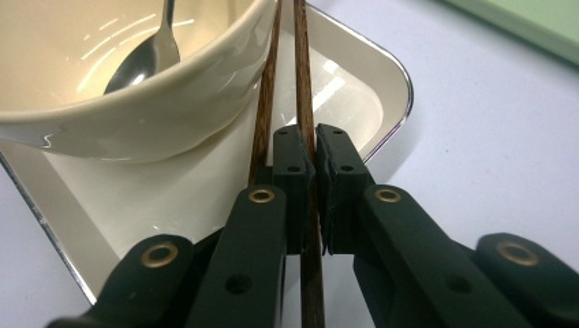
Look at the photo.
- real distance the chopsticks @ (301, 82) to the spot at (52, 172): 119 mm
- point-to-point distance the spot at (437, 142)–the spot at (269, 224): 104 mm
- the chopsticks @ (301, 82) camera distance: 134 mm
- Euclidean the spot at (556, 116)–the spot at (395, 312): 144 mm
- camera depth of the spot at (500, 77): 152 mm
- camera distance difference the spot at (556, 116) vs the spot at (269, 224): 75 mm
